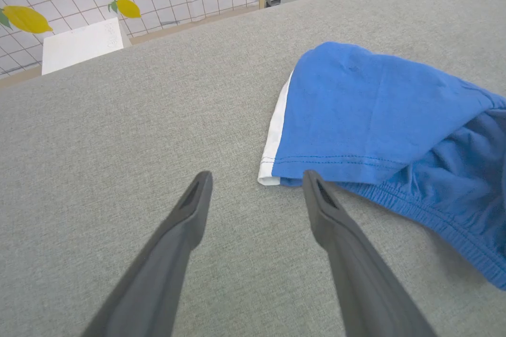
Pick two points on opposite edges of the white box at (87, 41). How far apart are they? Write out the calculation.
Physical span ≈ 22.9 cm
Opposite edges: (42, 57), (123, 30)
Span in pixels = √((123 − 42)² + (57 − 30)²) = 85 px
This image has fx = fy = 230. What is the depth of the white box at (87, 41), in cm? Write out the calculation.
Depth = focal length × physical span / span in pixels = 230 × 22.9 / 85 = 62.0 cm
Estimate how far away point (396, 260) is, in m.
0.173
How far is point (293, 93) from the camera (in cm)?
21.0
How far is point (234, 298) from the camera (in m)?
0.163
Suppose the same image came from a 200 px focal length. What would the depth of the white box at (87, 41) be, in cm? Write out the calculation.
Depth = focal length × physical span / span in pixels = 200 × 22.9 / 85 = 53.9 cm
